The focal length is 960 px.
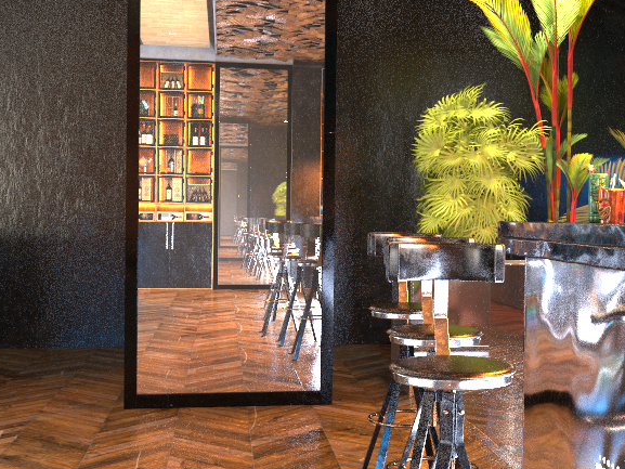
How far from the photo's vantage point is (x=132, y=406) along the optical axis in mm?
5901

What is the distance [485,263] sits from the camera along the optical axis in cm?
260

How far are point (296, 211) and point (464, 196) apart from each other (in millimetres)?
1071

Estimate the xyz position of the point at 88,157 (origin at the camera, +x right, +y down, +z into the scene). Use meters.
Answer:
(-1.93, -0.67, 8.56)

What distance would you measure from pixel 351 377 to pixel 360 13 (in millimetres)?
3517

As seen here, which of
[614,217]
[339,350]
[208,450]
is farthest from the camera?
[339,350]

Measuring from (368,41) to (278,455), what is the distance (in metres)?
4.97

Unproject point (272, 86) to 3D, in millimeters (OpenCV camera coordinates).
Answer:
(-242, -912, 5961)

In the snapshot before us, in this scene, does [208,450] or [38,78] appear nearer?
[208,450]

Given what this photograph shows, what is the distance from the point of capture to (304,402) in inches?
236

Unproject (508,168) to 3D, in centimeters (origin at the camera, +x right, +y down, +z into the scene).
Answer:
(135, -46, 652)

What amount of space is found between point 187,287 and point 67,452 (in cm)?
139

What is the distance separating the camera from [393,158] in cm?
881

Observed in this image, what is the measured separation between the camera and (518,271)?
6.35m

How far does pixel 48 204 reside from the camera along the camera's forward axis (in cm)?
855

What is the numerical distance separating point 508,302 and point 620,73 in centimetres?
371

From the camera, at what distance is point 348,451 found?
4.82 metres

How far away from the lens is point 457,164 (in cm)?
610

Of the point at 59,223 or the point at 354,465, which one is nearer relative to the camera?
the point at 354,465

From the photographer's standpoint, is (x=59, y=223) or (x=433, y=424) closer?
(x=433, y=424)

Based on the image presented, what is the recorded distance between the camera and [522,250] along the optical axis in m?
3.85

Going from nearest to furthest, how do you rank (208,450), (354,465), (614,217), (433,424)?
(433,424), (614,217), (354,465), (208,450)

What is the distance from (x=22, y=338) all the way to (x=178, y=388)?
3.09 metres
